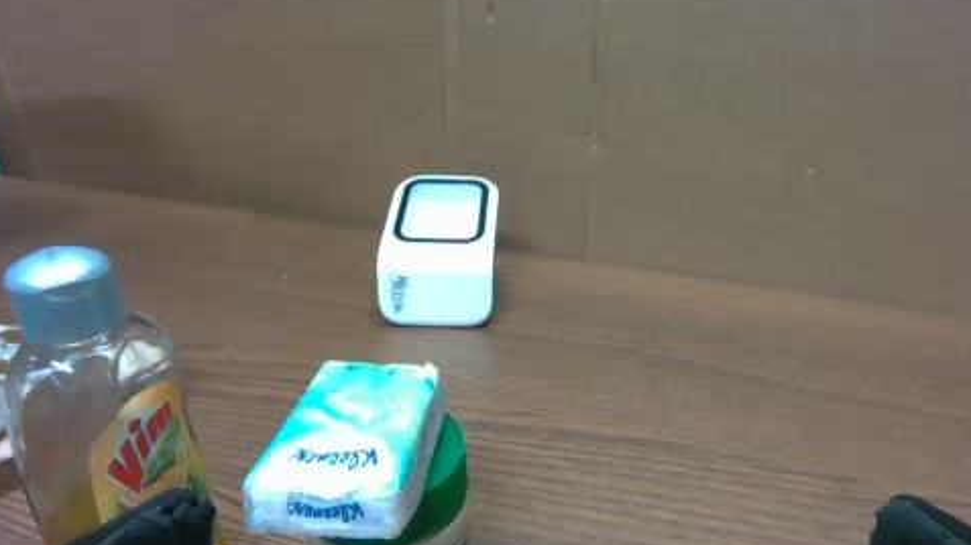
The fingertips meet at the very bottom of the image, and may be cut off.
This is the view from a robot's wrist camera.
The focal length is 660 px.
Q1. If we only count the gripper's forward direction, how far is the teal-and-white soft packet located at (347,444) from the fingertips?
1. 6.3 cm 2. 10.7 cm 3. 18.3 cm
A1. 2.

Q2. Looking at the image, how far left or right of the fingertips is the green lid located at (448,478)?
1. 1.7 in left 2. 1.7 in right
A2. 1.

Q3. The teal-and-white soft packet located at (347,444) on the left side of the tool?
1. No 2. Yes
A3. 2.

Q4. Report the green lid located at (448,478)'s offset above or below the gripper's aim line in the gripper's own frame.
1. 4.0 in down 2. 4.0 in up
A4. 1.

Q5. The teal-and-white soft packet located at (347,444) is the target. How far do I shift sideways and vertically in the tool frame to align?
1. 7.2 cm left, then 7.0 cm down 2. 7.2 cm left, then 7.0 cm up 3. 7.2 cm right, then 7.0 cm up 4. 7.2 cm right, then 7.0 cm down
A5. 1.

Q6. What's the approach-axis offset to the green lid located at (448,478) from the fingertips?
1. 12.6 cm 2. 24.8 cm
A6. 1.

